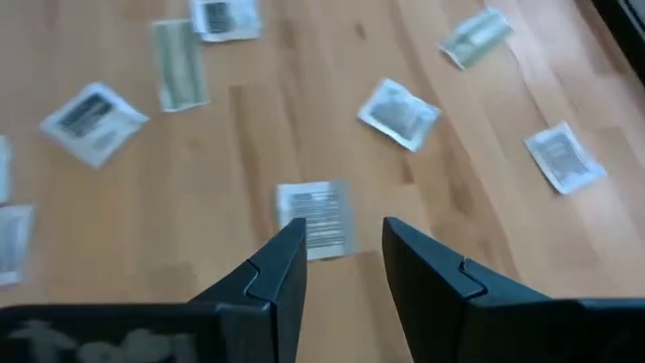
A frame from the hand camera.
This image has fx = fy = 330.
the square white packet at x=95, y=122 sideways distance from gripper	left 18 cm
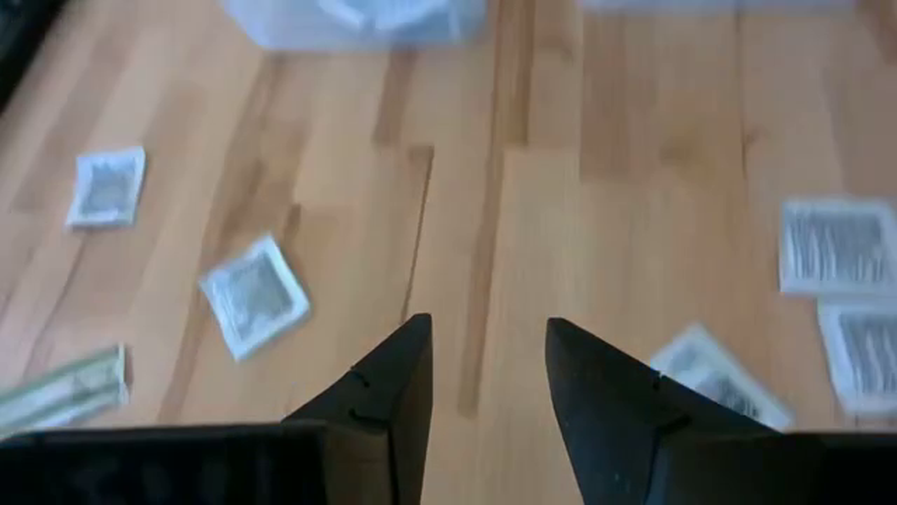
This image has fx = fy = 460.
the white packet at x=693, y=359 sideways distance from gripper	right 10 cm
